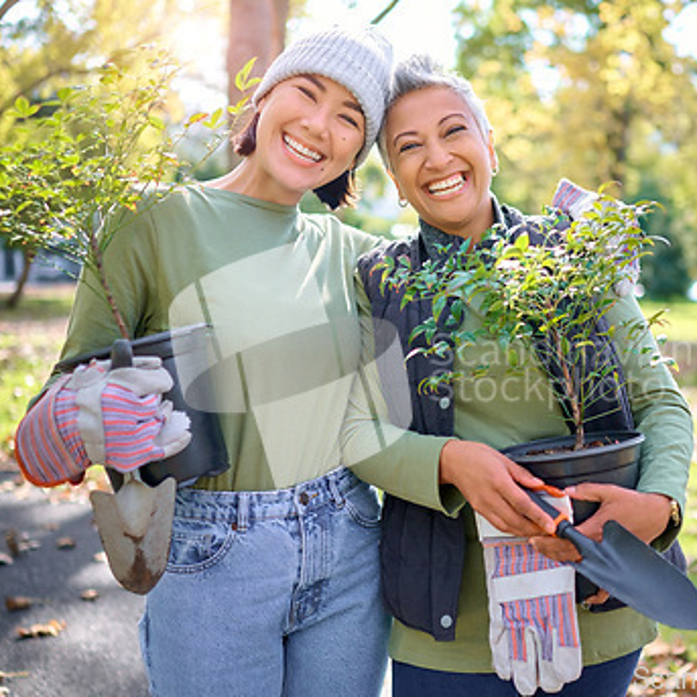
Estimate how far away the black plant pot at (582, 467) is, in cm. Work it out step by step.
Opposite edges: (503, 453), (644, 438)
Physical size ≈ 27.1 cm
Size in the image = √((644 - 503)² + (453 - 438)²) = 142 px
Focal length ≈ 810 px
Distance from the camera = focal length · physical size / size in the image = 810 · 27.1 / 142 = 154.6 cm
